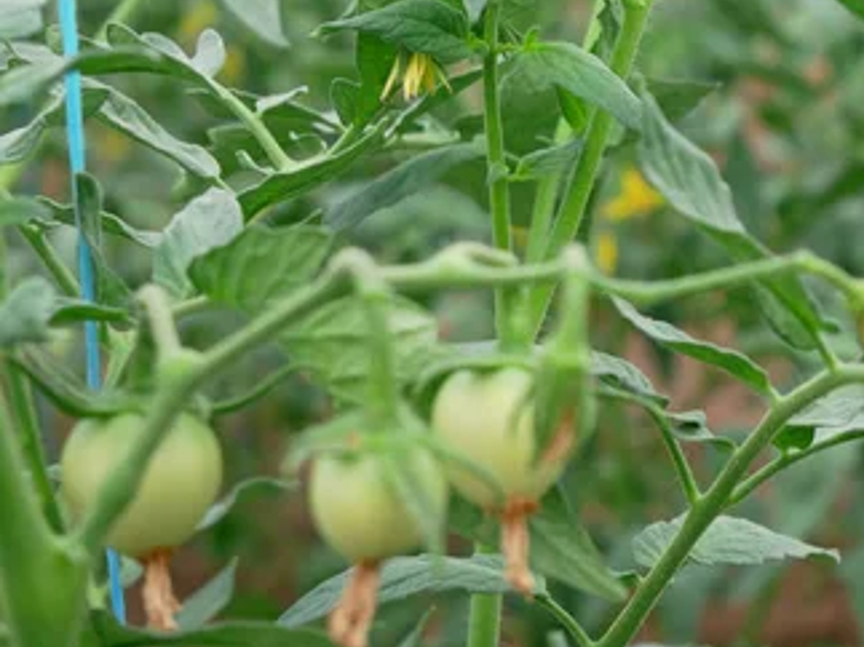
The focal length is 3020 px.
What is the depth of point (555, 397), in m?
0.466
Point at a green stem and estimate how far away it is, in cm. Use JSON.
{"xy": [589, 44], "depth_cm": 60.8}
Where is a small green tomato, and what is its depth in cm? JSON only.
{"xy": [159, 485], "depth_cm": 48.6}
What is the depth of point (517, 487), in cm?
47.6
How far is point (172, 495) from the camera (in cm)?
48.7
